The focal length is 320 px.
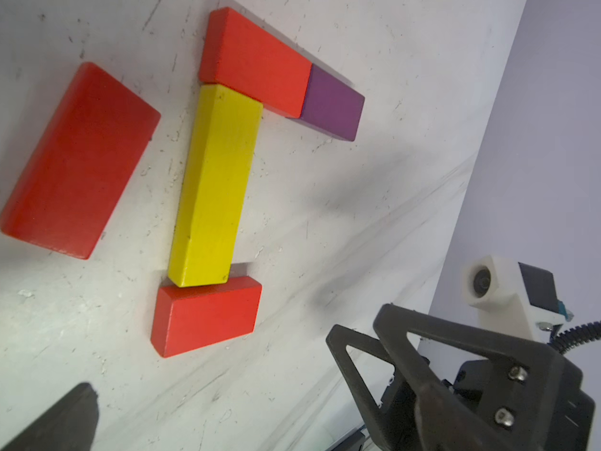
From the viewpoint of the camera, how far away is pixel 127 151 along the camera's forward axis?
0.113m

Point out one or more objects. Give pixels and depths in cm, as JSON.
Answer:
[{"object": "loose red block", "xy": [80, 160], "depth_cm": 10.3}]

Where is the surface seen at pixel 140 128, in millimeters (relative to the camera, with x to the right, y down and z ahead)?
(-61, -34, 115)

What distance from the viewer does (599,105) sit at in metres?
0.469

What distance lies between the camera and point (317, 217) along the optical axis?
9.62 inches

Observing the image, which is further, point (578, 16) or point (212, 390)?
point (578, 16)

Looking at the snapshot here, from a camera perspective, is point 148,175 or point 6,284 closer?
point 6,284

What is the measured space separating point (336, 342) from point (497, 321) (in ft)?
0.359

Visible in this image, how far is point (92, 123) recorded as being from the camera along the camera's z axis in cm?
10.3

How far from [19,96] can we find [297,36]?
0.454 ft

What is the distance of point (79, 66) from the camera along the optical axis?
0.103 meters

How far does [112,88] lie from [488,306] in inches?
10.18

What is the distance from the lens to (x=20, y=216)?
3.68 inches

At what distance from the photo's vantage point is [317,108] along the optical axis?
0.621 ft

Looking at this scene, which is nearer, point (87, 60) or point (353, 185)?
point (87, 60)

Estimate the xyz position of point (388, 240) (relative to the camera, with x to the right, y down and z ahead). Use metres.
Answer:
(0.090, 0.014, 0.353)

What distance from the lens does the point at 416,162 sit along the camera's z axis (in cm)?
35.0

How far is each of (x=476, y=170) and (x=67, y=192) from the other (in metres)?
0.568
